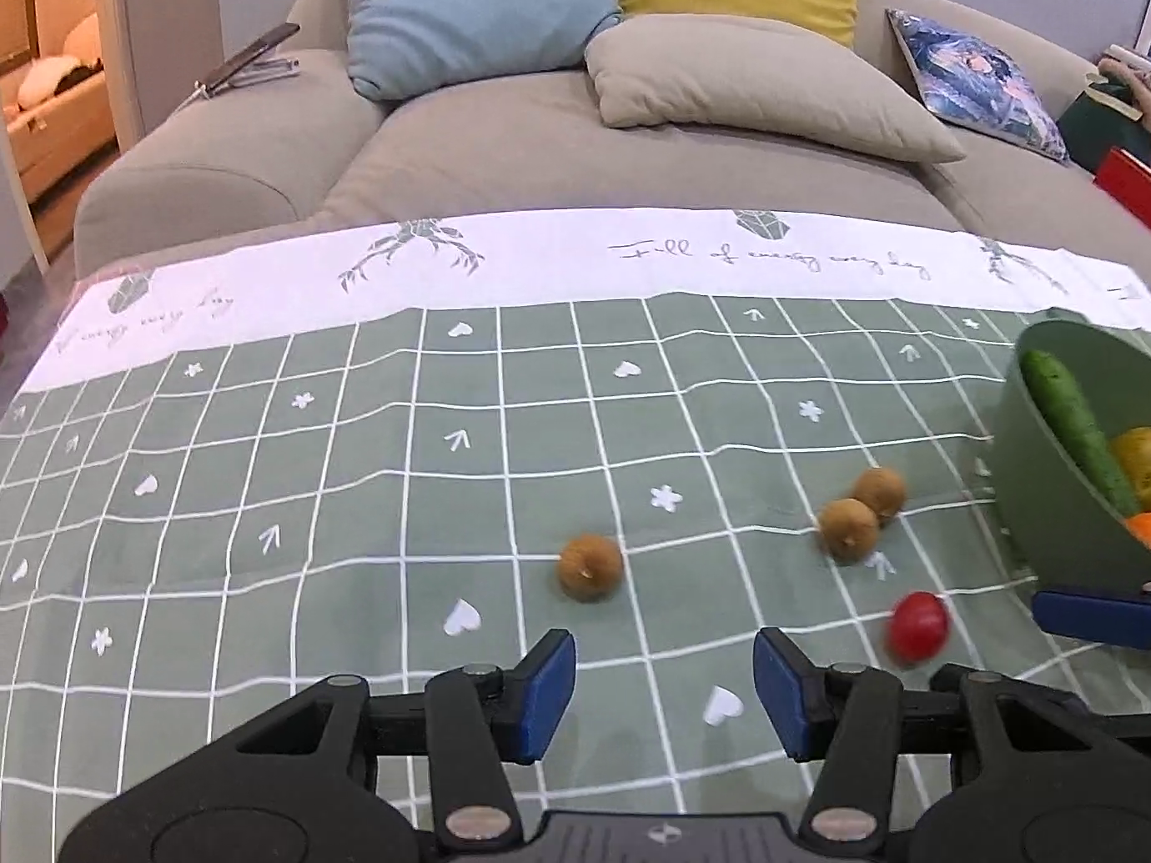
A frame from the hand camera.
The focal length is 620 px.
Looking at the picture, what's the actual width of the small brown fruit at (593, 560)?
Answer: 0.026 m
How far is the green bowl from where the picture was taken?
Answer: The camera is 0.233 m from the green bowl.
